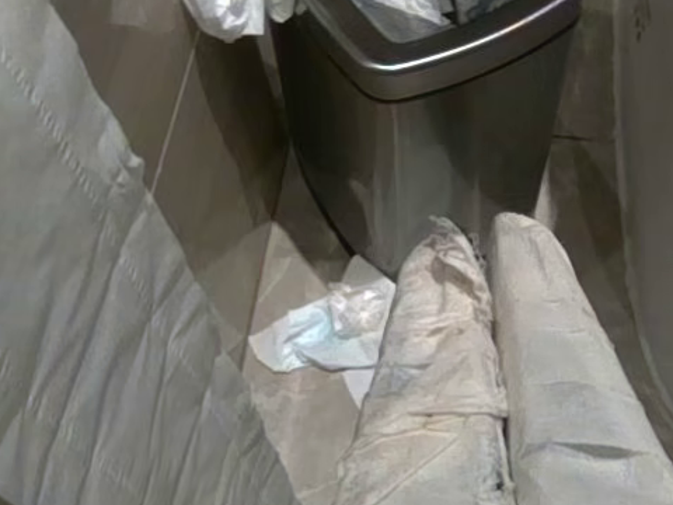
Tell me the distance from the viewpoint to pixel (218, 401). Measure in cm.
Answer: Approximately 38.8 cm
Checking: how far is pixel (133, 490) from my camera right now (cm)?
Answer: Approximately 30.5 cm
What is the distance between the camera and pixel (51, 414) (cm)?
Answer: Approximately 23.8 cm
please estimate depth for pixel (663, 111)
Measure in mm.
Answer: Approximately 757 mm
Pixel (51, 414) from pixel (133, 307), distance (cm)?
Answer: Approximately 5.6 cm
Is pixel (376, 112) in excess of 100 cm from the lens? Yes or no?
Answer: No
